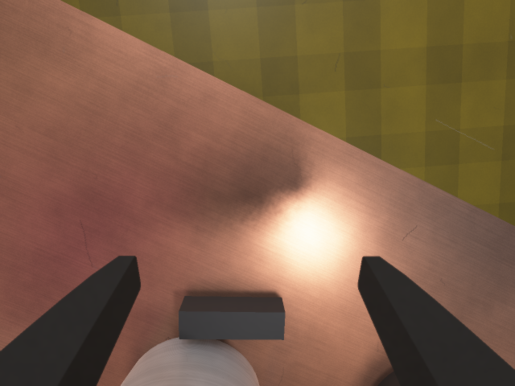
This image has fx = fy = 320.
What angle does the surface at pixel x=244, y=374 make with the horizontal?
~84 degrees
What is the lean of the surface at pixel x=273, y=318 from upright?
~90 degrees
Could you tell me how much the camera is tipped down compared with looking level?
~80 degrees
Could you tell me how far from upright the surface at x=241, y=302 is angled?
~0 degrees
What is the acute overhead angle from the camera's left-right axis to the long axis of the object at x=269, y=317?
~2 degrees
